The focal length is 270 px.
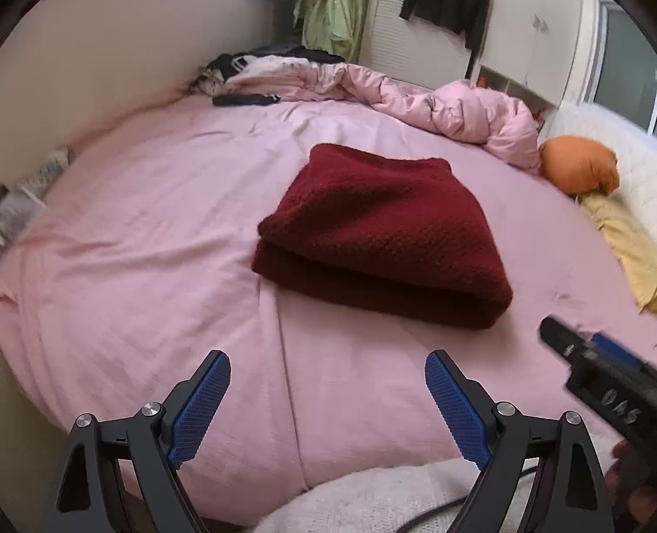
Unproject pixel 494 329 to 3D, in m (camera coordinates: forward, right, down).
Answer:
(0.237, 0.174, 0.063)

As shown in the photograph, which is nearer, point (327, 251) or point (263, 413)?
point (263, 413)

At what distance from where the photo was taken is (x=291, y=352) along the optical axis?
0.191 metres

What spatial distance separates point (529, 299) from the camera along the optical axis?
0.276 metres

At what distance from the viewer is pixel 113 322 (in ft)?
0.565

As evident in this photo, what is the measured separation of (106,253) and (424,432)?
0.356m

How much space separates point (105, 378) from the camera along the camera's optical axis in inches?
5.45

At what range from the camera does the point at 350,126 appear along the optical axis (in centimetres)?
63.9

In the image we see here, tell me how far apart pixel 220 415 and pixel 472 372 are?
20.5cm

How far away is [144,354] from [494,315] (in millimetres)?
313

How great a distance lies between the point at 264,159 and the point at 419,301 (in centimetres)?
34.3

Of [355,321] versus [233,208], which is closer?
[355,321]

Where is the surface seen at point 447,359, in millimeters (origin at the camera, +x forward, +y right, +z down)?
(97, 49, 37)

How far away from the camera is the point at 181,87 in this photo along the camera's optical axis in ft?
2.388

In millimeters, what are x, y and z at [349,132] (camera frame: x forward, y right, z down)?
(592, 50, -325)

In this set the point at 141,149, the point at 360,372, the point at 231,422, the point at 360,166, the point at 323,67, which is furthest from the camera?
the point at 323,67

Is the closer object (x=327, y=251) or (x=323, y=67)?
(x=327, y=251)

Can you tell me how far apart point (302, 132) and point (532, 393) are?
0.612 m

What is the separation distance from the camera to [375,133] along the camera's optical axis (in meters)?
0.618

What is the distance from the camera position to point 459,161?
0.599 meters

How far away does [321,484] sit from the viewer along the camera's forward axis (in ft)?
0.404

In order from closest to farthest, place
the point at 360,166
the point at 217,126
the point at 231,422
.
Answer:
the point at 231,422, the point at 360,166, the point at 217,126

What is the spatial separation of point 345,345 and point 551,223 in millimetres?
597
